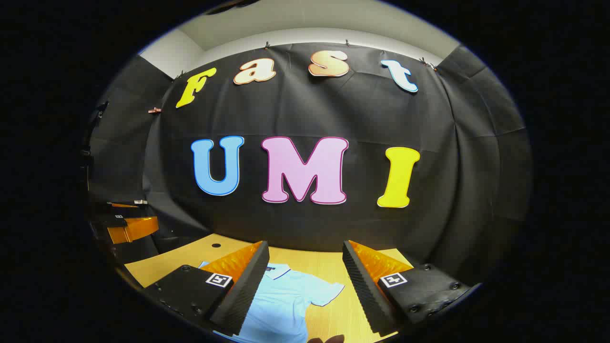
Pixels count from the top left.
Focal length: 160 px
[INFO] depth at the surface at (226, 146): 0.611m
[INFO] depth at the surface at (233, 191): 0.644m
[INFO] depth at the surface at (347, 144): 0.585m
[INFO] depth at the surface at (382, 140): 0.567m
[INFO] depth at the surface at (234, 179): 0.630m
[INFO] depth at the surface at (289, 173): 0.615m
